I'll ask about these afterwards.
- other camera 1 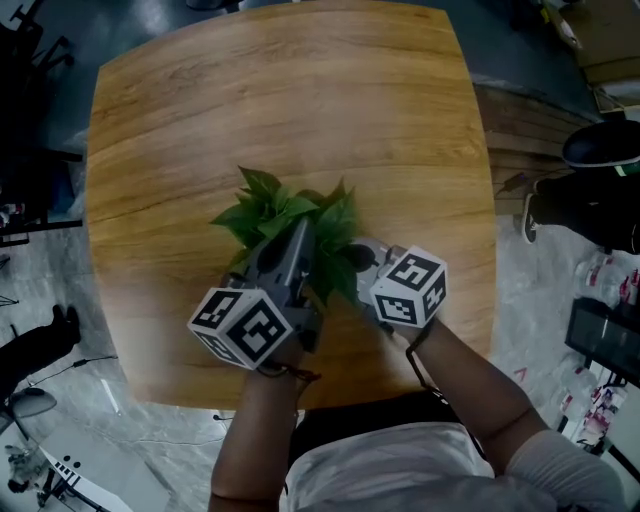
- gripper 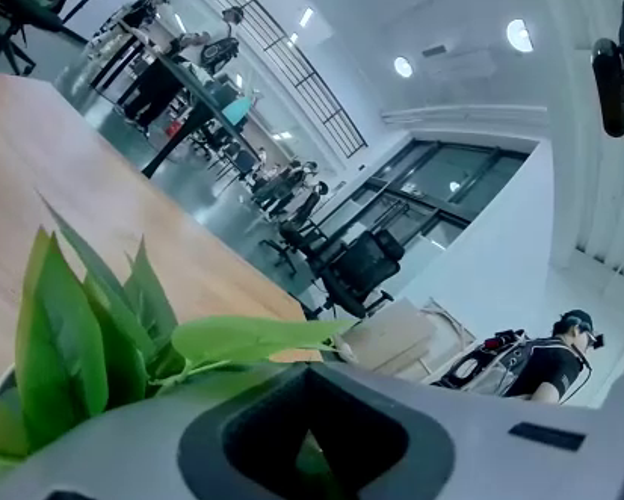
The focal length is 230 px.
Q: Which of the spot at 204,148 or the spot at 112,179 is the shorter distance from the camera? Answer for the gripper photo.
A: the spot at 112,179
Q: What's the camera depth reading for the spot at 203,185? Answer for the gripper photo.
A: 9.6 feet
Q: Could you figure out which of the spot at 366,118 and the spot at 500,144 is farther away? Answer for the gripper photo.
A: the spot at 366,118
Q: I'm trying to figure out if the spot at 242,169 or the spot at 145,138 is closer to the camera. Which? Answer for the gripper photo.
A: the spot at 145,138
